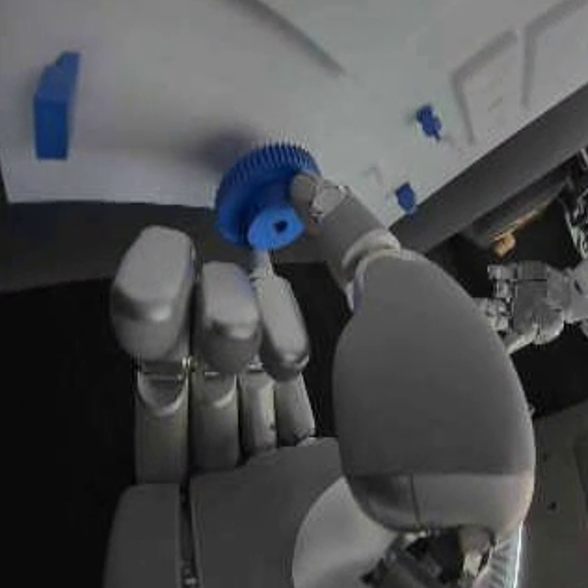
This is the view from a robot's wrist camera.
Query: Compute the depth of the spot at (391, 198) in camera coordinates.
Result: 0.262 metres
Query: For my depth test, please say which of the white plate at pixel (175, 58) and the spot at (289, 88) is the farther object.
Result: The spot at (289, 88)
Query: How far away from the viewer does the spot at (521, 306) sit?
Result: 0.251 metres
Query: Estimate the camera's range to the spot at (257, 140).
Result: 0.133 metres
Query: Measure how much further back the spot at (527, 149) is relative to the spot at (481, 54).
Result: 0.151 metres
